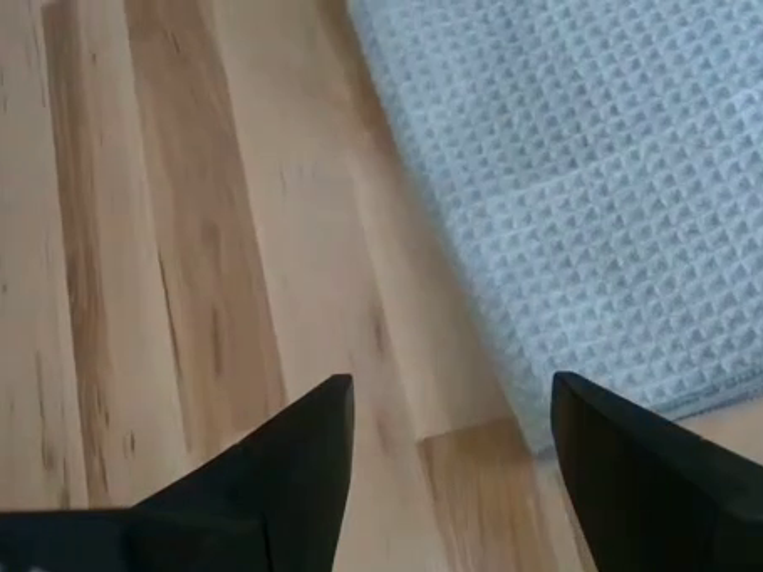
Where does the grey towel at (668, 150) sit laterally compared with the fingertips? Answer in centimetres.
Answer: Right: 8.6 centimetres
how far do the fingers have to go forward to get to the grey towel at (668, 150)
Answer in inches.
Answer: 4.4 inches
